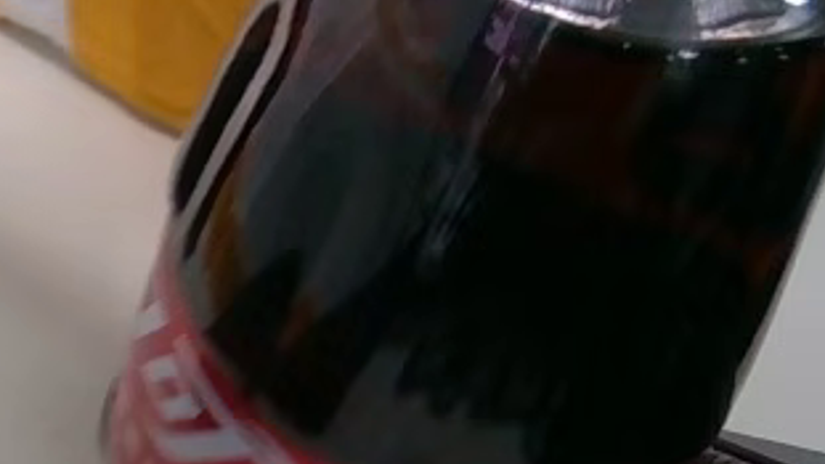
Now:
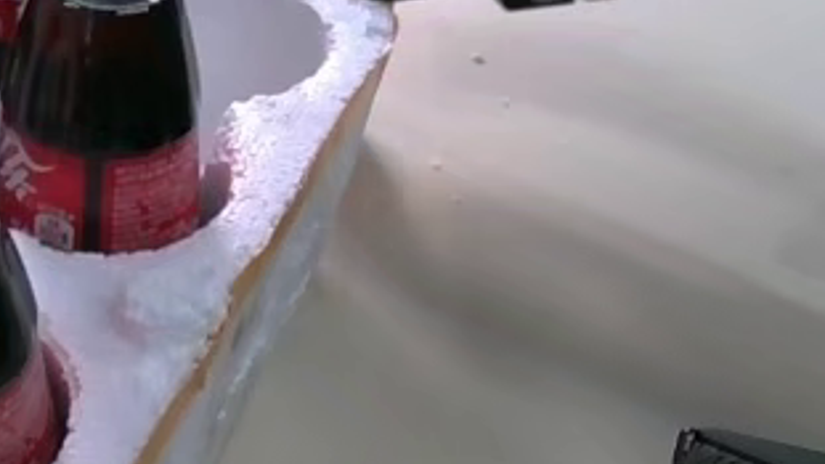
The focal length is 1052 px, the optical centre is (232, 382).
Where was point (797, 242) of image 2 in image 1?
out of view
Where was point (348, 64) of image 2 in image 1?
out of view
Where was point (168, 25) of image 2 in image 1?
out of view
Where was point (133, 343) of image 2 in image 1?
out of view
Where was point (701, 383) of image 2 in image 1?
out of view
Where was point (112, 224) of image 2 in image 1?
out of view
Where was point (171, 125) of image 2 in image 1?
out of view
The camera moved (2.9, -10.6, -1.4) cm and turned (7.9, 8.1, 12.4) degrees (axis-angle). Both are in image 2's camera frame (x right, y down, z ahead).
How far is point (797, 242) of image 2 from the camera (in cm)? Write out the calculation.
Match in image 1: out of view, so can't triangulate
Estimated depth ~ 43.9 cm
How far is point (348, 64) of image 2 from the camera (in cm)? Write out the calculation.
Match in image 1: out of view, so can't triangulate
Estimated depth ~ 30.0 cm
